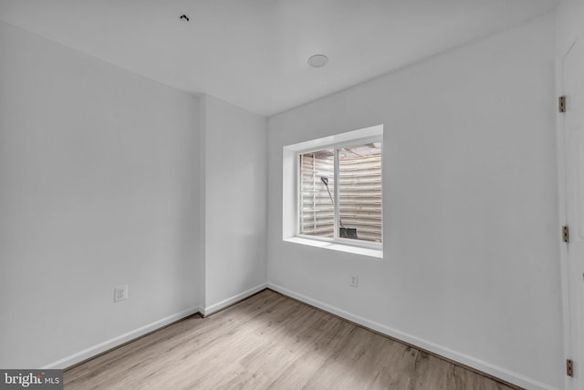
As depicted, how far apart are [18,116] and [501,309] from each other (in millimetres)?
3536

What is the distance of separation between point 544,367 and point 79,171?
3.48 m

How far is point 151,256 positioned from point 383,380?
219cm

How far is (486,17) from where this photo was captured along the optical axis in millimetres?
1419

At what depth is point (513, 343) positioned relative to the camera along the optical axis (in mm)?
1475

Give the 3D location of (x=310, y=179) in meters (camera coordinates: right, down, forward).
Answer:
(0.27, -0.22, 3.20)

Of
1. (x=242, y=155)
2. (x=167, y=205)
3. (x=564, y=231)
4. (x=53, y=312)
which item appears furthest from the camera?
(x=242, y=155)

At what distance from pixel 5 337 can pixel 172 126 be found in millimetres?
1959

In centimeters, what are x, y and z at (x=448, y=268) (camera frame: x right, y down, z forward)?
(121, 57, 172)

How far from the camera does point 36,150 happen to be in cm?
158

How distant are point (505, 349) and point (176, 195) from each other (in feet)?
9.72

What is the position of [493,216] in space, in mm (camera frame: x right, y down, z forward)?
(1403, 150, 1554)

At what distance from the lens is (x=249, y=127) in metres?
2.93

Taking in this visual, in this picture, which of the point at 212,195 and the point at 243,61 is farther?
the point at 212,195

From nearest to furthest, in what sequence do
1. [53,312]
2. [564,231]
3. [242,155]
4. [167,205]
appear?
1. [564,231]
2. [53,312]
3. [167,205]
4. [242,155]

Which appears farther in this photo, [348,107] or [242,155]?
[242,155]

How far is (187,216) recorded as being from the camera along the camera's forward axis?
7.93 feet

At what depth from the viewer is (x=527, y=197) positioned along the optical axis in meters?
1.44

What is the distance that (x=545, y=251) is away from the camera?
4.54ft

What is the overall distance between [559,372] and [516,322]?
0.97ft

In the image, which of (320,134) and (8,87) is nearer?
(8,87)

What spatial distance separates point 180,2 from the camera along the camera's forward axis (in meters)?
1.30

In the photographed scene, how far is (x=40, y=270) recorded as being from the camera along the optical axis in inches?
62.1
